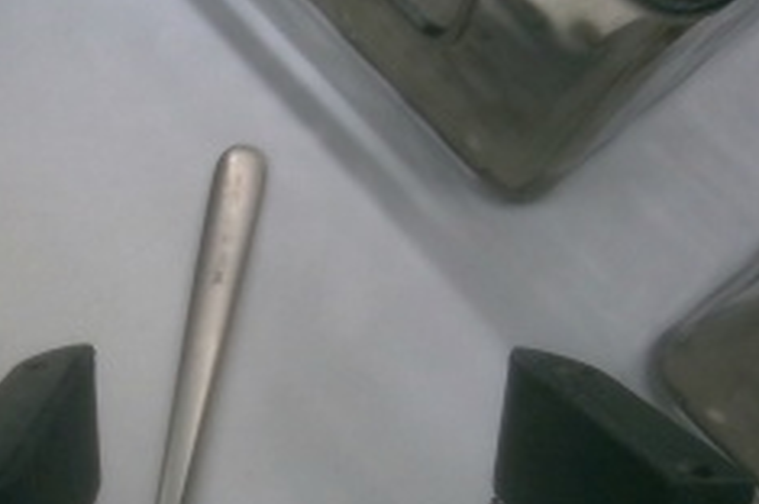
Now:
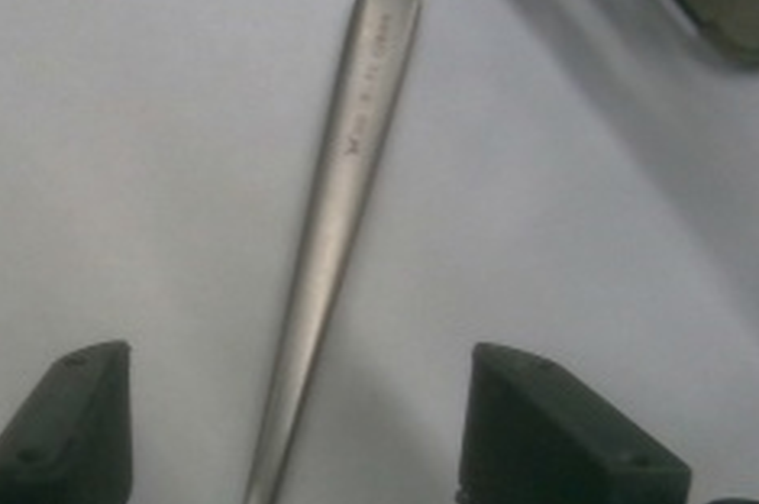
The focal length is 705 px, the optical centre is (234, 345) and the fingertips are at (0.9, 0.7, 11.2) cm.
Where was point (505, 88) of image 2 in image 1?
[336, 225]
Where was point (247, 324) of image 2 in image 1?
[140, 420]
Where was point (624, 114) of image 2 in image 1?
[429, 240]
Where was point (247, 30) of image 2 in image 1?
[134, 191]
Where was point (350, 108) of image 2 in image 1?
[215, 246]
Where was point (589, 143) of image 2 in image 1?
[404, 263]
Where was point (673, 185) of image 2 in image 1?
[471, 291]
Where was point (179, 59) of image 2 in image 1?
[81, 216]
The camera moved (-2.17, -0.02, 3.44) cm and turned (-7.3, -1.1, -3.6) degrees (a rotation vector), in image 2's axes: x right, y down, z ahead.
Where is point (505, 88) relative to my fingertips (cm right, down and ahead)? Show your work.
Match in image 1: (336, 225)
Lens distortion: small
Without the rotation = (336, 225) rotated by (7.3, 1.1, 3.6) degrees = (364, 137)
Disparity in x = 364 - 505 = -141 px
Pixels from centre = 364 - 234 = 130 px
Depth = (focal length * move right - pixels from centre * move ahead) / disparity = (705 * (-2.17) - 130 * 3.44) / (-141) = (-1529.85 - 447.2) / (-141) = -1977.05 / (-141) = 14.0 cm
Right of the camera = (x - centre x) * depth / focal length = (505 - 234) * 14.0 / 705 = 5.4 cm
Down from the camera = (y - centre y) * depth / focal length = (88 - 345) * 14.0 / 705 = -5.1 cm
Offset = (right, down, depth) - fingertips = (5.4, -5.1, 14.0) - (0.9, 0.7, 11.2) = (4.5, -5.8, 2.8) cm
Between the fingers? no
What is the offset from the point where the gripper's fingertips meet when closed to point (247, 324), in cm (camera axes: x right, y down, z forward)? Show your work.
Match in image 1: (140, 420)
Lens distortion: small
Without the rotation = (140, 420) rotated by (7.3, 1.1, 3.6) degrees = (152, 324)
Disparity in x = 152 - 247 = -95 px
Pixels from centre = 152 - 234 = -82 px
Depth = (focal length * move right - pixels from centre * move ahead) / disparity = (705 * (-2.17) - (-82) * 3.44) / (-95) = (-1529.85 - (-282.08)) / (-95) = -1247.77 / (-95) = 13.1 cm
Right of the camera = (x - centre x) * depth / focal length = (247 - 234) * 13.1 / 705 = 0.2 cm
Down from the camera = (y - centre y) * depth / focal length = (324 - 345) * 13.1 / 705 = -0.4 cm
Offset = (right, down, depth) - fingertips = (0.2, -0.4, 13.1) - (0.9, 0.7, 11.2) = (-0.7, -1.1, 1.9) cm
Between the fingers? no
